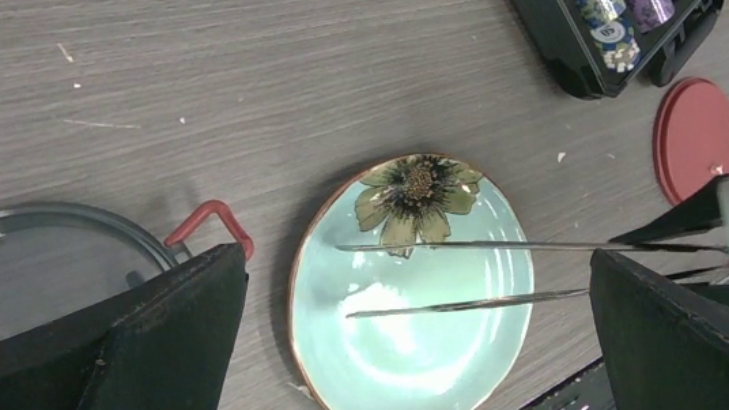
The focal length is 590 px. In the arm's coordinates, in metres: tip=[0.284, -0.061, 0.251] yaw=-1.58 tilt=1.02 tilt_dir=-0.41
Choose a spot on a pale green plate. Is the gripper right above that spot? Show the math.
Pale green plate: pixel (399, 371)
Going straight down, the gripper lands at: (224, 227)
Offset right in the image ~ 0.133 m
Offset up in the image ~ -0.106 m
Image right, in the arm's axes = (cos(yaw), sin(yaw)) = (cos(-1.58), sin(-1.58)) = (-0.009, -1.000)
Image up, in the arm's axes = (-sin(yaw), cos(yaw)) = (1.000, -0.009)
Move = offset right * image right + offset up * image up = 0.133 * (-0.009, -1.000) + (-0.106) * (1.000, -0.009) = (-0.107, -0.132) m
Target = tip + move = (0.284, -0.061) + (-0.107, -0.132) = (0.177, -0.193) m
Distance to move = sqrt((-0.107)**2 + (-0.132)**2) = 0.170 m
Lined up (within 0.02 m)? 0.170 >= 0.02, so no
